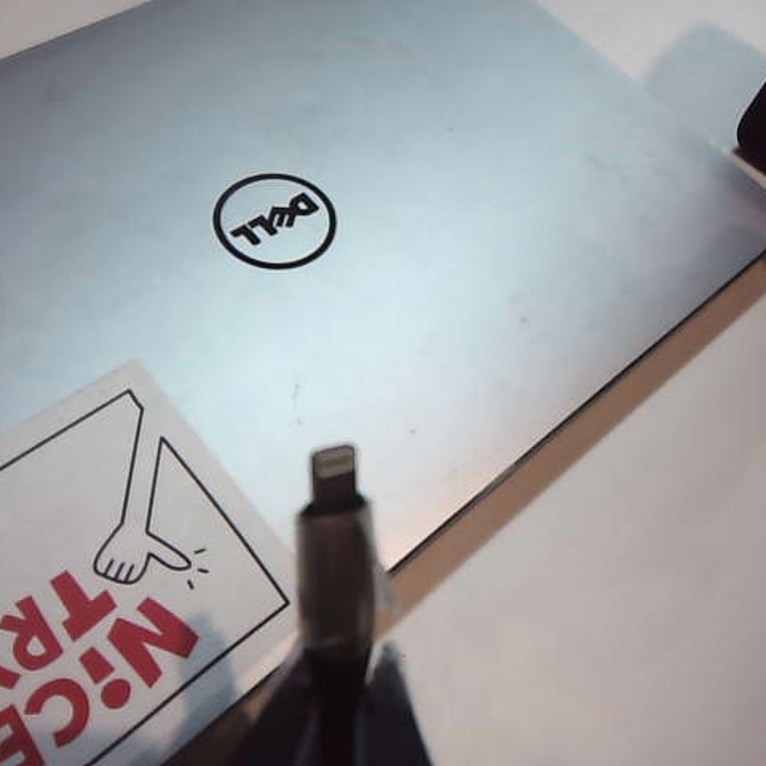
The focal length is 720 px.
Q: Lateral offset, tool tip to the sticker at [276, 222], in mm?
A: Just about 39mm left.
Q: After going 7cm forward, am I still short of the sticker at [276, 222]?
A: Yep.
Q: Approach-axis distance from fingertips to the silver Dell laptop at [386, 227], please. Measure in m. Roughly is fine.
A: That'd be 0.18m.
